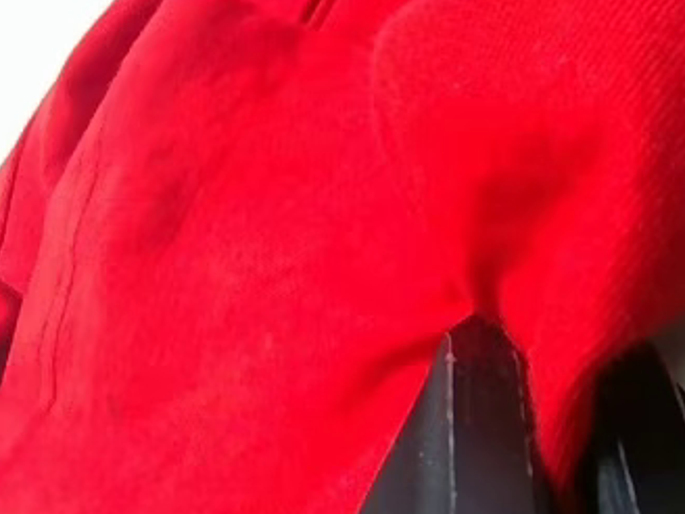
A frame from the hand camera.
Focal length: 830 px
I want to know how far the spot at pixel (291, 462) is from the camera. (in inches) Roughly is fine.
4 in

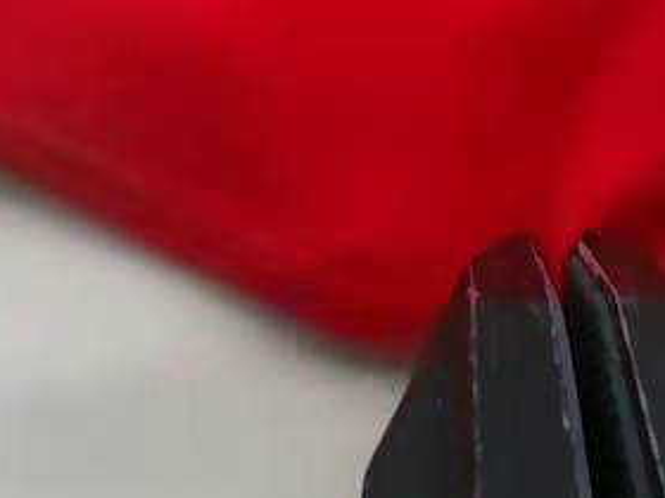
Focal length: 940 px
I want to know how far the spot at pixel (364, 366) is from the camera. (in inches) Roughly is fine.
4 in

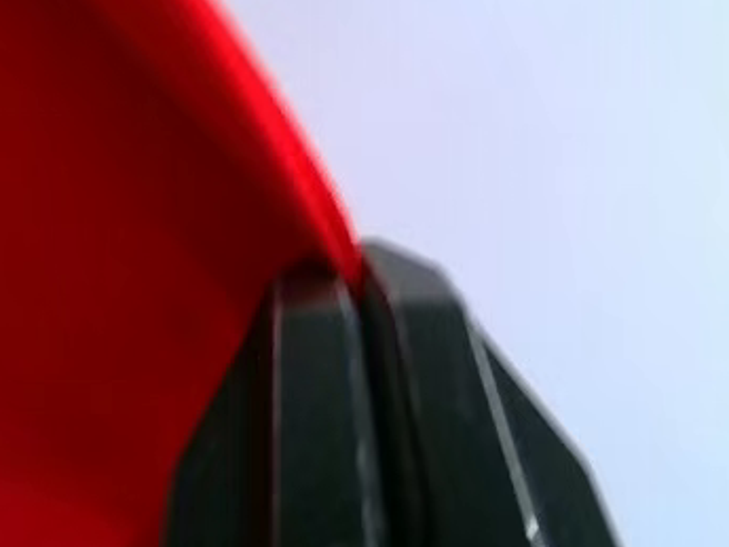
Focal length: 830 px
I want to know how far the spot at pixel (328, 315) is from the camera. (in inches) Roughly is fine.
3 in

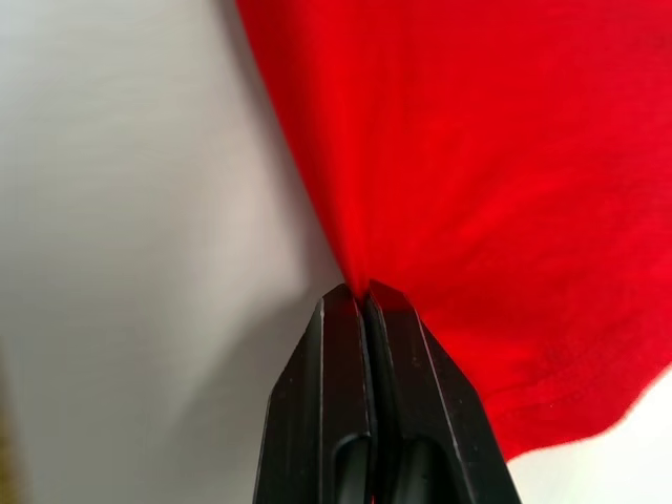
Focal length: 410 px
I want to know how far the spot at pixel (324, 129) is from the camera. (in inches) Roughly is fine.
3 in

